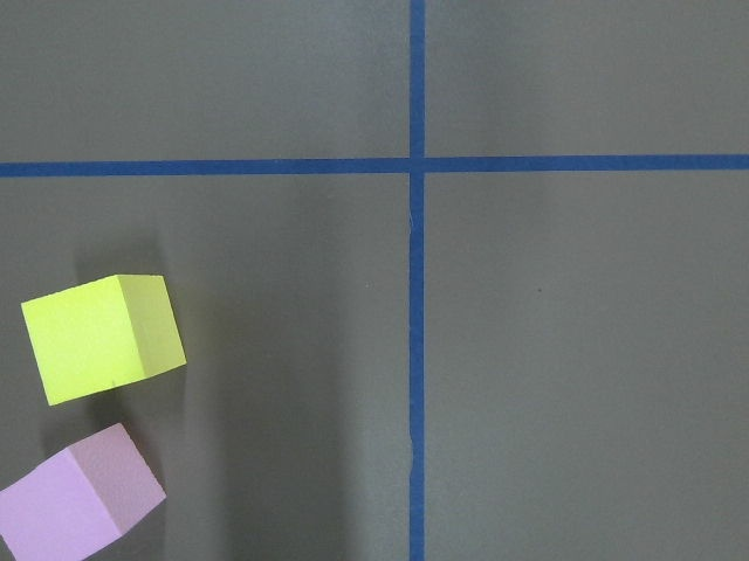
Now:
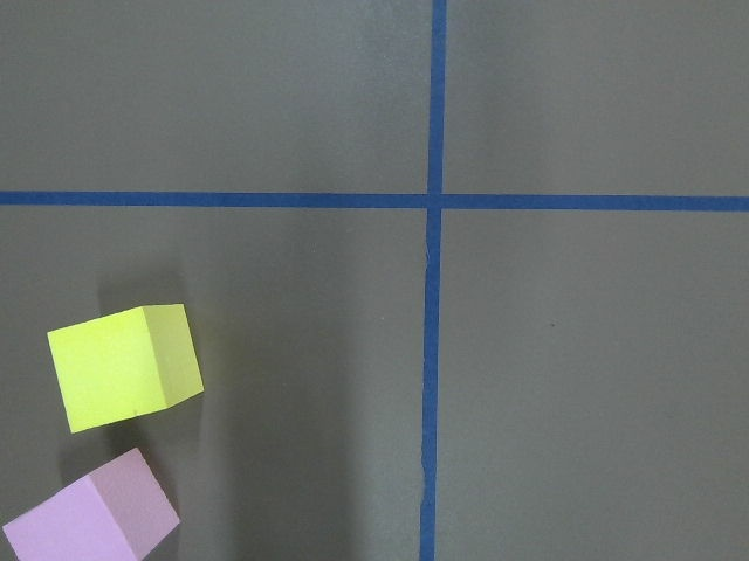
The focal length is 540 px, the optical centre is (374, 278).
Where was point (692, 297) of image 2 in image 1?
[682, 257]
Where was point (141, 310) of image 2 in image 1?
[116, 279]
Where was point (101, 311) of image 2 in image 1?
[76, 282]
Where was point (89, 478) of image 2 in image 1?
[69, 451]
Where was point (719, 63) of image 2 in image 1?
[709, 15]
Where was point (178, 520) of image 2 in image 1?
[164, 495]
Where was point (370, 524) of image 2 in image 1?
[358, 494]
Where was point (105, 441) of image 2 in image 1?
[88, 417]
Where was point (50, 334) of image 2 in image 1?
[24, 305]
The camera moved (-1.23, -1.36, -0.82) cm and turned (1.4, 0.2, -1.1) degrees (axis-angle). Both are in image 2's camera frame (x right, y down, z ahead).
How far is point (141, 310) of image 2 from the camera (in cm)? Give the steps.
Match in image 1: (116, 279)
Lens distortion: small
With the camera's turn undone = (116, 279) rotated by (-1.4, -0.2, 1.1) degrees = (114, 287)
Shift in x = 114 - 141 = -27 px
Pixels from centre = 114 - 374 = -260 px
Depth = (focal length · move right - pixels from centre · move ahead) / shift = (540 · (-1.23) - (-260) · (-0.82)) / (-27) = (-664.2 - 213.2) / (-27) = -877.4 / (-27) = 32.5 cm
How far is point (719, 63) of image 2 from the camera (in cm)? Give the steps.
Match in image 1: (709, 15)
Lens distortion: small
With the camera's turn undone = (709, 15) rotated by (-1.4, -0.2, 1.1) degrees = (707, 38)
Shift in y = 38 - 63 = -25 px
Pixels from centre = 38 - 278 = -240 px
Depth = (focal length · move down - pixels from centre · move ahead) / shift = (540 · (-1.36) - (-240) · (-0.82)) / (-25) = (-734.4 - 196.8) / (-25) = -931.2 / (-25) = 37.2 cm
